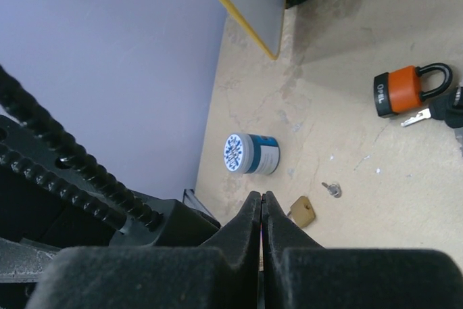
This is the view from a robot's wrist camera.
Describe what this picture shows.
A dark robot gripper is held over a scuffed beige surface with a padlock, a key, a small round container and a few other small items on it.
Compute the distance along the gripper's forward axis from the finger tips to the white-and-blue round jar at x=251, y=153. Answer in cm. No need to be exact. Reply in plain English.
Estimated 21 cm.
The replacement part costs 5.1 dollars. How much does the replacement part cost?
The replacement part costs 5.1 dollars.
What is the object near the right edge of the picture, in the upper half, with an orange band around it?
An orange and black padlock
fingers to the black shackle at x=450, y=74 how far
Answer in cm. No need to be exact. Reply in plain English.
I estimate 23 cm.
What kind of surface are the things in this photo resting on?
They are resting on a flat, beige surface with some scuffs and stains.
